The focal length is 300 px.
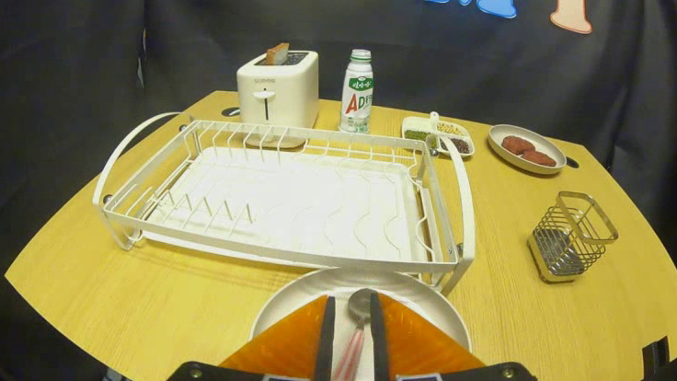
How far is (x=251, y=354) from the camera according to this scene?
0.290ft

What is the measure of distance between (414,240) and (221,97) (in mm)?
685

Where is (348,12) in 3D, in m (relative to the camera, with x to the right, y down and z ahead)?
(0.019, -0.564, 0.698)

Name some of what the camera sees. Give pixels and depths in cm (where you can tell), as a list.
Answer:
- wooden table (175,289): 29.2 cm
- round white plate (437,307): 26.2 cm
- pink handle (356,343)

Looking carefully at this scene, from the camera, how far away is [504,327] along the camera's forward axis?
0.838ft

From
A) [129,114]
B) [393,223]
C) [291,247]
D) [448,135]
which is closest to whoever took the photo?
[291,247]

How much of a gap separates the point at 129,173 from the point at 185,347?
0.377 m

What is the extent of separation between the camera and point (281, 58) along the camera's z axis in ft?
1.654

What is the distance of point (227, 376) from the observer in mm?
67

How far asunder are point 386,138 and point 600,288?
1.361 feet

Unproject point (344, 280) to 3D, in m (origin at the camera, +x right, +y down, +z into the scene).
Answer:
(0.005, 0.100, 0.281)

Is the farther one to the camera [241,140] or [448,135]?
[448,135]

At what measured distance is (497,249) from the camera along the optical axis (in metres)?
0.358

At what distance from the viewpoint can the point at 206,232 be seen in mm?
363

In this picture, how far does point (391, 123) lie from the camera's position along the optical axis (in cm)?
66.8

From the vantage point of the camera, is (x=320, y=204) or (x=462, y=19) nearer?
(x=320, y=204)

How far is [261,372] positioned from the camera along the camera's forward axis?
78mm

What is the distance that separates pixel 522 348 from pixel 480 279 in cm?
11.4
